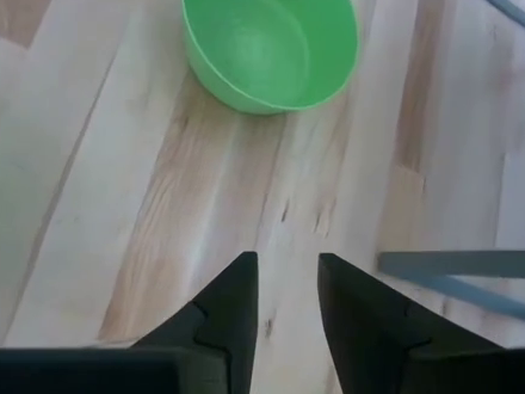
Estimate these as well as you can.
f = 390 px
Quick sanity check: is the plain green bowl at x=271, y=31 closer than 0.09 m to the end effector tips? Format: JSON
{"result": false}
